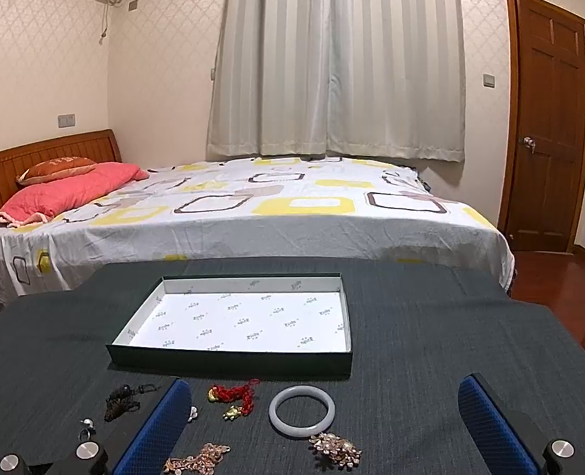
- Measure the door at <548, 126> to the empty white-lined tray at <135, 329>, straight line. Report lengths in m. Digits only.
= 2.589
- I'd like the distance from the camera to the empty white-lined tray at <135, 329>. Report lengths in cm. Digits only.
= 45.5
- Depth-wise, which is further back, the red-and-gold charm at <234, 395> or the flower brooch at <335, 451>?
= red-and-gold charm
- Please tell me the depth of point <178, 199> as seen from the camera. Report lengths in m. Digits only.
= 1.102
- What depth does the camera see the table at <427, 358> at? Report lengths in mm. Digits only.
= 373
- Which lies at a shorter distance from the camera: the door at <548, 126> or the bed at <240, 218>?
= bed
